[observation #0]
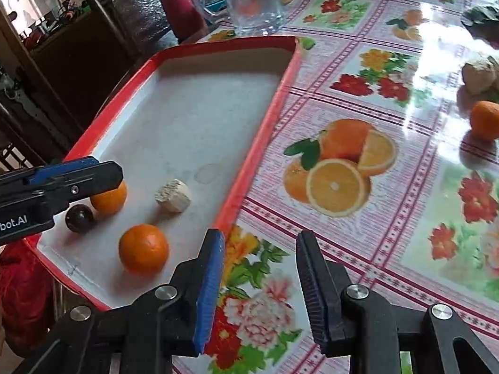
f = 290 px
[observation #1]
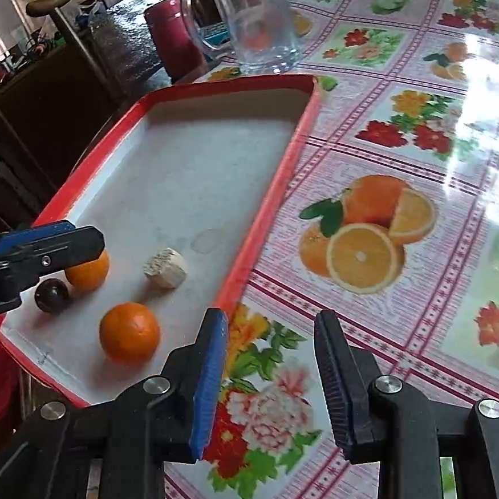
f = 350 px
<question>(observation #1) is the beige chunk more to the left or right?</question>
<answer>Left.</answer>
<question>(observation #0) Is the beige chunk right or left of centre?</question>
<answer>Left.</answer>
